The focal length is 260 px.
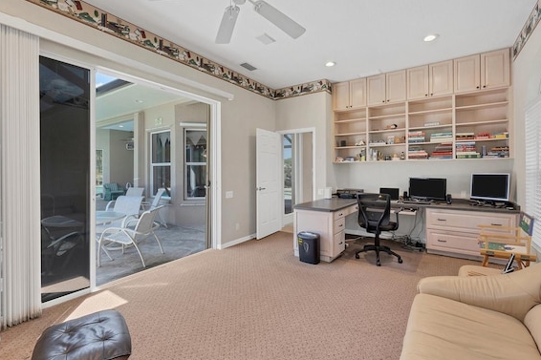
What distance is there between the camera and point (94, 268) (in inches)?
115

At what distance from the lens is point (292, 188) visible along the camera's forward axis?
6.66 metres

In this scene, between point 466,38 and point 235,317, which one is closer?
point 235,317

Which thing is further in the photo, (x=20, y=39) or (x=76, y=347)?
(x=20, y=39)

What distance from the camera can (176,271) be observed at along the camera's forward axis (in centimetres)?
347

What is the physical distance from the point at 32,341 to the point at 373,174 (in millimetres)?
4880

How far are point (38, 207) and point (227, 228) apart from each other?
2.55 m

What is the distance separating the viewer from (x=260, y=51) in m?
3.67

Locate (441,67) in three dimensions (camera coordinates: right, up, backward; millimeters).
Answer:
(2731, 1801, -3871)

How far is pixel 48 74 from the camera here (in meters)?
2.53

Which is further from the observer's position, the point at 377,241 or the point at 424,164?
the point at 424,164

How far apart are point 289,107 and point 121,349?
4.72m

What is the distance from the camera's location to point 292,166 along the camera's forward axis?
663 centimetres

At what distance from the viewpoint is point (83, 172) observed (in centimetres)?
281

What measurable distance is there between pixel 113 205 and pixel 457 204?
568 centimetres

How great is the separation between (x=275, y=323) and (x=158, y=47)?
351 centimetres

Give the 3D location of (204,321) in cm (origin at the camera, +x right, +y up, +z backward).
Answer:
(-57, -123, -231)

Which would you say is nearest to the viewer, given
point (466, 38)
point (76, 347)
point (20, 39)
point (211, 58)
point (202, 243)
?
point (76, 347)

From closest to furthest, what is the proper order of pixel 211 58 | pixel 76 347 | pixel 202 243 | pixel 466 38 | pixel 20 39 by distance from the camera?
pixel 76 347 < pixel 20 39 < pixel 466 38 < pixel 211 58 < pixel 202 243

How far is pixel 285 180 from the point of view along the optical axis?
6597mm

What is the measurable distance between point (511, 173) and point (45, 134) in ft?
19.0

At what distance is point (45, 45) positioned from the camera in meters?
2.47

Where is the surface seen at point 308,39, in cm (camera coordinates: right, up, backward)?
(51, 186, -329)
